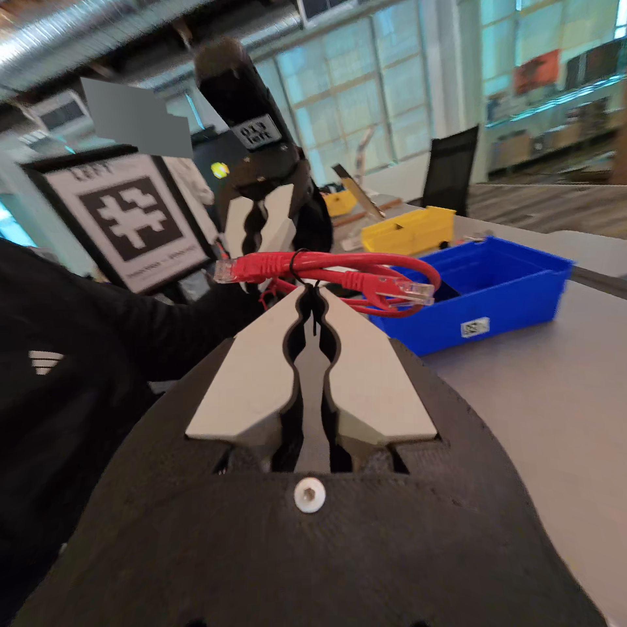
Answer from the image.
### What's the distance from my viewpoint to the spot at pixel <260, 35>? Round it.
3.4 m

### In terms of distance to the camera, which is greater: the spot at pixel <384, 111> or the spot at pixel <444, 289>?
the spot at pixel <384, 111>

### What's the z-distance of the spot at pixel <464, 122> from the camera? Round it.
4.3 m

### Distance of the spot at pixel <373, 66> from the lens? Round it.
4.2 m

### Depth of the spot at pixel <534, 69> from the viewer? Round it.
3.8 m

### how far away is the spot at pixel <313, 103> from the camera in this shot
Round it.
4.4 m

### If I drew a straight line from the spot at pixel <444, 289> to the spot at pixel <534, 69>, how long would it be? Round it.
5.7 m

